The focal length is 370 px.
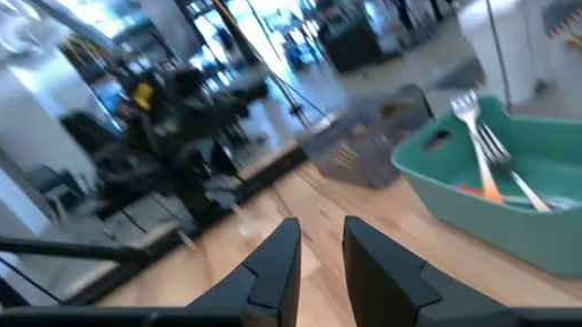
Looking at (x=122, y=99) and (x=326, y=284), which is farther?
(x=122, y=99)

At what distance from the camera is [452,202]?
1.046 ft

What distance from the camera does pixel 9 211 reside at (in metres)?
4.16

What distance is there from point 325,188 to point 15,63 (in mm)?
4966

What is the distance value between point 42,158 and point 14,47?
1.28 meters

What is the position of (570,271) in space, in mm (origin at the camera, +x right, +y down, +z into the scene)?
(199, 77, 257)

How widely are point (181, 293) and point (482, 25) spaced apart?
2.15 m

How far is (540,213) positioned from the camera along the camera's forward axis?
0.756 ft

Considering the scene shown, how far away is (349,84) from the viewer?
4508mm

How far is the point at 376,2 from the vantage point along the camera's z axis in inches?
179.78

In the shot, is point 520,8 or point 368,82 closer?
point 520,8

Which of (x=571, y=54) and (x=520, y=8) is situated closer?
(x=520, y=8)

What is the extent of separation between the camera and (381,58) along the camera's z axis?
4568 millimetres

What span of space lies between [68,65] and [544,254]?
5.20 meters

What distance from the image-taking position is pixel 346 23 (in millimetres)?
4628

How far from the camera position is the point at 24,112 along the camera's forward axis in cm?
429.0

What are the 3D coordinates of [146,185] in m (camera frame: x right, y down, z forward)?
(-0.291, 0.044, 0.732)
